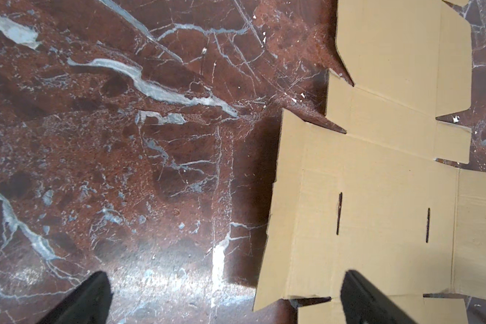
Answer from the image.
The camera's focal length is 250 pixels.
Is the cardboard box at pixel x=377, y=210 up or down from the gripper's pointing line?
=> Down.
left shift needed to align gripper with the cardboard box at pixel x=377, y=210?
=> Nope.
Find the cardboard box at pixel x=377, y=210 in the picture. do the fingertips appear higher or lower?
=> Lower.
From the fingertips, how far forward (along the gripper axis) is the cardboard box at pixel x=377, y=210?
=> 14.3 cm.
